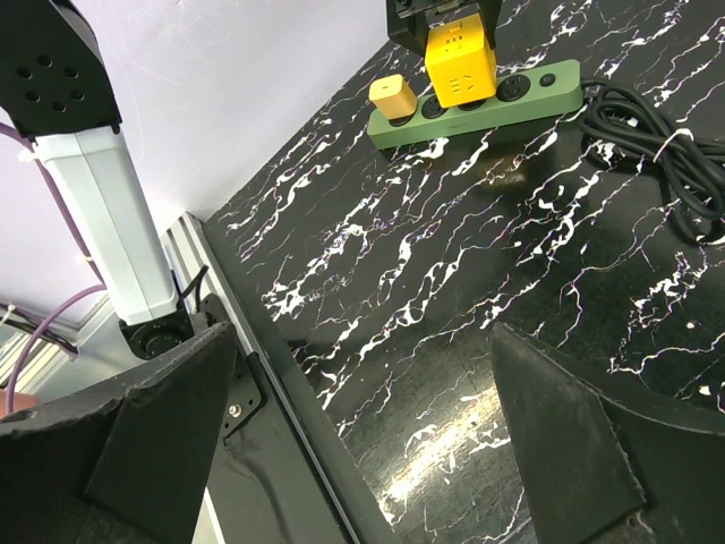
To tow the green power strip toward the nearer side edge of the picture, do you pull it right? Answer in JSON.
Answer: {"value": "yes"}
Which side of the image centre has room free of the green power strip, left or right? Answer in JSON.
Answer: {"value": "left"}
